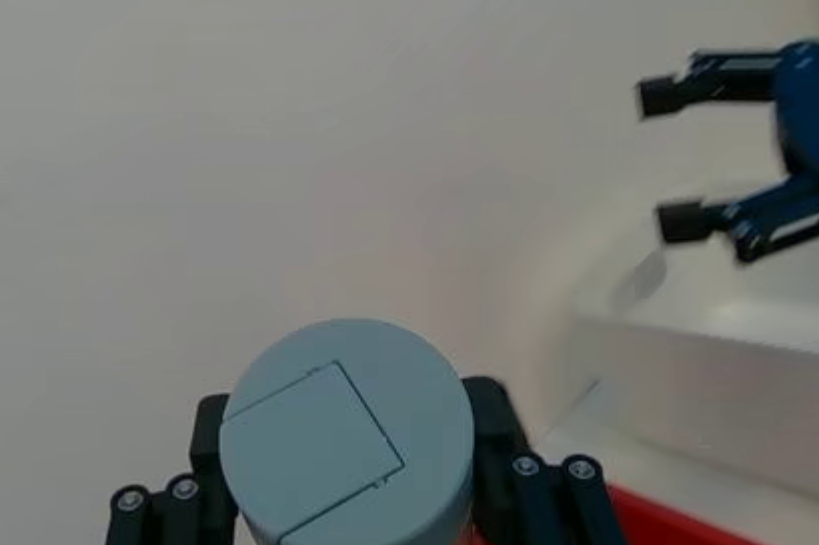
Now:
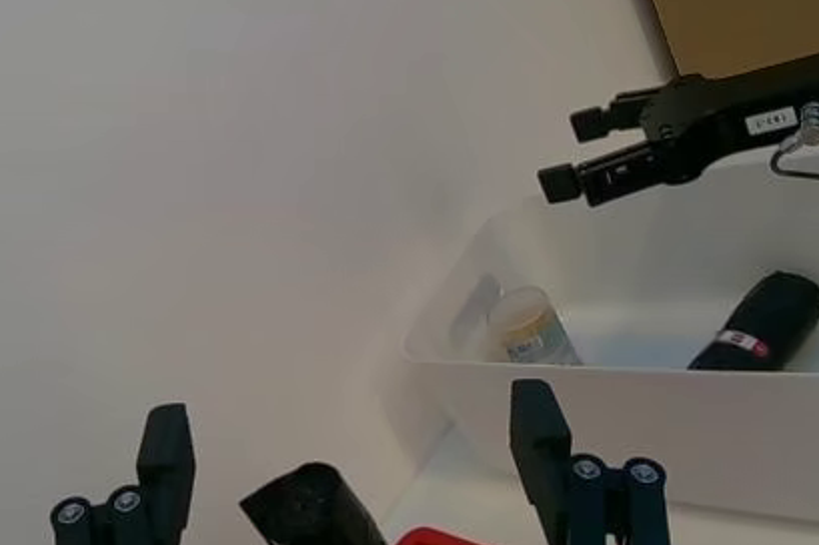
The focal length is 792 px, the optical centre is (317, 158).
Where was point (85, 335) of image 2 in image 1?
[280, 235]
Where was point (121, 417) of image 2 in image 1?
[300, 315]
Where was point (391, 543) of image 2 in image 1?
hidden
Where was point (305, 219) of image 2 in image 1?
[481, 170]
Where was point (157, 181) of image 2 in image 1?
[358, 109]
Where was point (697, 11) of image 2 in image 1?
out of view
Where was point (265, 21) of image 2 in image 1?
out of view
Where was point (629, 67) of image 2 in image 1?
out of view
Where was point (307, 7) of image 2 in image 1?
out of view
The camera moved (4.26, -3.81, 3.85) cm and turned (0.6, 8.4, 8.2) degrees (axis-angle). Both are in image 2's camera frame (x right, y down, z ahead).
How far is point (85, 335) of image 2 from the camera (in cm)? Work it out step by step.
Same point in image 1: (280, 235)
Lens distortion: small
Without the rotation = (280, 235) rotated by (-0.6, -8.4, -8.2) degrees = (175, 258)
Shift in x = 175 − 85 = 90 px
Pixels from centre = 175 − 317 = -142 px
Depth = (focal length × move right − pixels from centre × move ahead) ÷ shift = (792 × 4.26 − (-142) × 3.85) ÷ 90 = (3373.92 − (-546.7)) ÷ 90 = 3920.62 ÷ 90 = 43.6 cm
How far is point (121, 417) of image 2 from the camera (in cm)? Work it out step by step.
Same point in image 1: (300, 315)
Lens distortion: small
Without the rotation = (300, 315) rotated by (-0.6, -8.4, -8.2) degrees = (207, 335)
Shift in x = 207 − 121 = 86 px
Pixels from centre = 207 − 317 = -110 px
Depth = (focal length × move right − pixels from centre × move ahead) ÷ shift = (792 × 4.26 − (-110) × 3.85) ÷ 86 = (3373.92 − (-423.5)) ÷ 86 = 3797.42 ÷ 86 = 44.2 cm
